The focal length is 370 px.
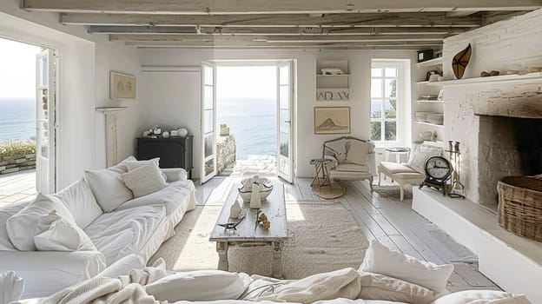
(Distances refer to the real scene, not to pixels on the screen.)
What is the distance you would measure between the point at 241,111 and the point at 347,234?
15.5 m

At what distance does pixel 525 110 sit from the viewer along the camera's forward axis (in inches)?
135

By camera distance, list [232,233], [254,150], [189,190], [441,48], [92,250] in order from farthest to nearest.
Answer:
[254,150]
[441,48]
[189,190]
[232,233]
[92,250]

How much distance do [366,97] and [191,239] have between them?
4414 millimetres

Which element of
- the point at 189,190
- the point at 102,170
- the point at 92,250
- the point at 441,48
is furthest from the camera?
the point at 441,48

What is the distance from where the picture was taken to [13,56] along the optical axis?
4258 millimetres

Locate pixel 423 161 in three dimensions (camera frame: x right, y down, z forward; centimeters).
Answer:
(231, 15, 564)

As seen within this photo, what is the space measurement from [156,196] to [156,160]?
82 cm

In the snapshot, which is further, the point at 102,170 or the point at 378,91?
the point at 378,91

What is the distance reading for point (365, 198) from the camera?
559 cm

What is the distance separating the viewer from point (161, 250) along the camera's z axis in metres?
3.56

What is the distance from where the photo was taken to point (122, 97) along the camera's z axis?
5.80 m

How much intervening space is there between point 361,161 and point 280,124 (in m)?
1.66

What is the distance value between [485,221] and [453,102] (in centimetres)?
177

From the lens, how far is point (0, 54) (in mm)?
3998

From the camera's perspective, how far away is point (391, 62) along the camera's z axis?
7.19 metres

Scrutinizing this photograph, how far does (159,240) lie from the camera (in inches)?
139

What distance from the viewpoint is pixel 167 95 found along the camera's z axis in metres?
6.85

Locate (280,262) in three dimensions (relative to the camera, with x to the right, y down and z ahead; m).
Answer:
(0.08, 0.89, 3.01)

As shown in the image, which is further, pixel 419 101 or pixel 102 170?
pixel 419 101

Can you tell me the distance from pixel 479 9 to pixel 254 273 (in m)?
3.00

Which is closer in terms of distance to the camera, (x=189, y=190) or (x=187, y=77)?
(x=189, y=190)

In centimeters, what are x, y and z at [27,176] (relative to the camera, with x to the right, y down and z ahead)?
(-320, 32, 489)
